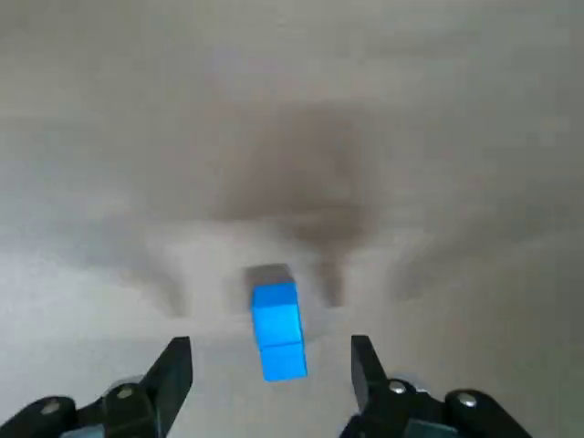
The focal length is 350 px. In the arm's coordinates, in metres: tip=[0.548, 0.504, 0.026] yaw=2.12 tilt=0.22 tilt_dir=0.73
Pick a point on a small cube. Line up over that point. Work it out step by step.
Small cube: at (283, 360)
Going straight down, the gripper lands at: (273, 344)
Offset right in the image ~ 0.004 m
Offset up in the image ~ -0.003 m
Image right, in the arm's axes = (cos(yaw), sin(yaw)) = (cos(2.12), sin(2.12)) = (-0.522, 0.853)
Image up, in the arm's axes = (-sin(yaw), cos(yaw)) = (-0.853, -0.522)
Move = offset right * image right + offset up * image up = 0.004 * (-0.522, 0.853) + (-0.003) * (-0.853, -0.522) = (0.000, 0.005) m
Target = tip + move = (0.548, 0.504) + (0.000, 0.005) = (0.548, 0.509) m
Distance to move = sqrt(0.000**2 + 0.005**2) = 0.005 m
Already lined up (within 0.02 m)? 0.005 < 0.02, so yes
